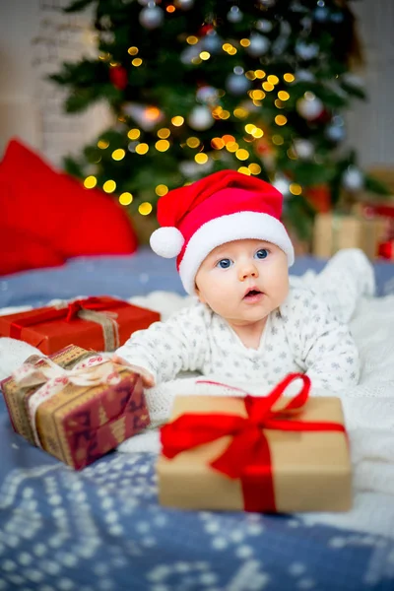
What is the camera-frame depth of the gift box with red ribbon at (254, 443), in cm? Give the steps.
Edges: (160, 443), (348, 443)
Actual size parallel to the image plane ≈ 21.5 cm
Size in pixels = 348 − 160 = 188 px
Focal length ≈ 560 px
Depth = focal length × actual size ÷ size in pixels = 560 × 21.5 ÷ 188 = 64.0 cm
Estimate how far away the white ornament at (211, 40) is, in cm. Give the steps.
Edges: (202, 49), (220, 38)
Actual size parallel to the image plane ≈ 8.3 cm
Size in pixels = √((220 − 202)² + (49 − 38)²) = 21 px
Depth = focal length × actual size ÷ size in pixels = 560 × 8.3 ÷ 21 = 221.3 cm
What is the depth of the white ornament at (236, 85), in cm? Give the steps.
Edges: (226, 83), (249, 83)
Actual size parallel to the image plane ≈ 9.4 cm
Size in pixels = 249 − 226 = 23 px
Depth = focal length × actual size ÷ size in pixels = 560 × 9.4 ÷ 23 = 228.9 cm
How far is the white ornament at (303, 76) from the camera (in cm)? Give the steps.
Edges: (295, 74), (314, 76)
Actual size parallel to the image plane ≈ 8.0 cm
Size in pixels = √((314 − 295)² + (76 − 74)²) = 19 px
Depth = focal length × actual size ÷ size in pixels = 560 × 8.0 ÷ 19 = 235.8 cm
